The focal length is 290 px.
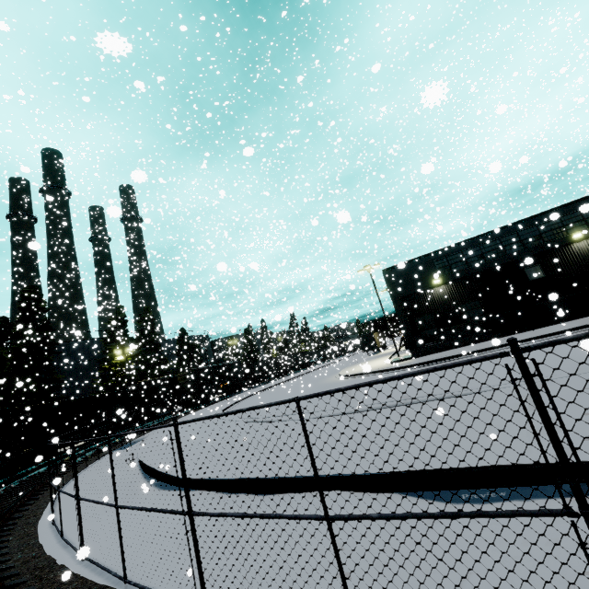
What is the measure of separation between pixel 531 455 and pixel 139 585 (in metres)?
6.00

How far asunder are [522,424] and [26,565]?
1010 cm

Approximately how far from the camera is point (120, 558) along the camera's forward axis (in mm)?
5188

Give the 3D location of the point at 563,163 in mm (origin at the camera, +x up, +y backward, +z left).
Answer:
(2538, -5699, -5209)

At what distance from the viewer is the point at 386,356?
34906mm

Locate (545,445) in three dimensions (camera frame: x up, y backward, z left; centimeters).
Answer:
(-238, -464, -395)

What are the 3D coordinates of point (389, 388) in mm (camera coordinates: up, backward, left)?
(-4832, -15086, -4879)

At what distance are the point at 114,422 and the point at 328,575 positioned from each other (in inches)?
1314

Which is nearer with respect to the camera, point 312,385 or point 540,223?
point 540,223

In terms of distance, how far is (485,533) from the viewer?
3387mm

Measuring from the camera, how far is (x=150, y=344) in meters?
44.9

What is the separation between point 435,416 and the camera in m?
7.62

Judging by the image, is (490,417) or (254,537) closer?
(254,537)

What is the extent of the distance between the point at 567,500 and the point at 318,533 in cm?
333

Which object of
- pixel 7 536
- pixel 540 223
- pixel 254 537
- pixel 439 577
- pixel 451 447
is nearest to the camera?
pixel 439 577

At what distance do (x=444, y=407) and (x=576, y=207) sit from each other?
22402mm

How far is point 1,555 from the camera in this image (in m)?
6.53

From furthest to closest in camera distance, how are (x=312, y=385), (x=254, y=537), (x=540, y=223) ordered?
(x=312, y=385) → (x=540, y=223) → (x=254, y=537)

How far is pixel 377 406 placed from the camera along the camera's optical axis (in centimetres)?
1040

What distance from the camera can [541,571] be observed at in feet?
8.96

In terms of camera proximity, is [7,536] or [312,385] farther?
[312,385]

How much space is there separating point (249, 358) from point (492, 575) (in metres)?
71.6

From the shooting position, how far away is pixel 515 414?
627 cm
